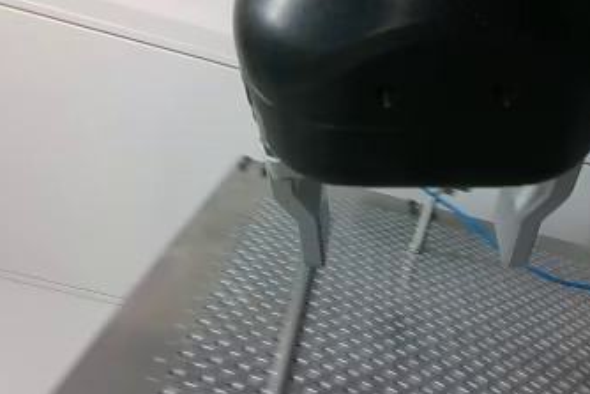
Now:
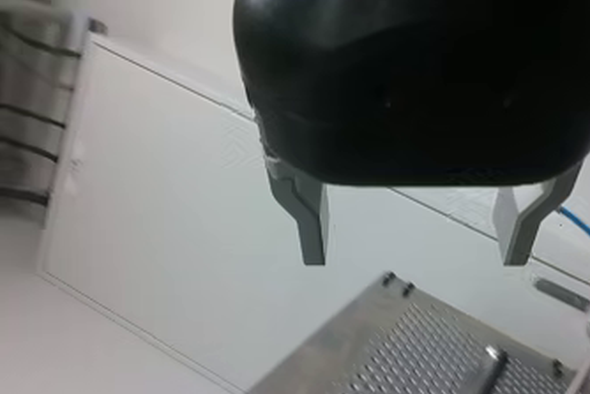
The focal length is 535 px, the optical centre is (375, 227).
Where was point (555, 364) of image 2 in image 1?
[411, 203]
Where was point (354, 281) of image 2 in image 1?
[218, 170]
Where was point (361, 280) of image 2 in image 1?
[224, 167]
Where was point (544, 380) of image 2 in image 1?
[403, 220]
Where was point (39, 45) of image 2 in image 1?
out of view
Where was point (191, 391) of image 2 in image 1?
[82, 316]
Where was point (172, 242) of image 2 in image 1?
[4, 174]
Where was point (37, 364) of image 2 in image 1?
out of view
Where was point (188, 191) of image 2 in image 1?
[2, 114]
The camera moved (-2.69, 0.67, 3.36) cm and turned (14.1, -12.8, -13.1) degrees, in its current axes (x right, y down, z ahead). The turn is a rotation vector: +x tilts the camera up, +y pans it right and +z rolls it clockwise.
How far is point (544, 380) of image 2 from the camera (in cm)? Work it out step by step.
Same point in image 1: (403, 220)
Lens distortion: small
With the camera's turn undone = (403, 220) rotated by (-14.1, 12.8, 13.1) degrees = (514, 377)
Shift in x = 514 - 544 = -30 px
Pixels from centre = 514 - 375 = 139 px
Depth = (focal length · move right - pixels from centre · move ahead) / shift = (535 · (-2.69) - 139 · 3.36) / (-30) = (-1439.15 - 467.04) / (-30) = -1906.19 / (-30) = 63.5 cm
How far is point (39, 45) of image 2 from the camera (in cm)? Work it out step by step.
Same point in image 1: out of view, so can't triangulate
Depth ≈ 161.5 cm
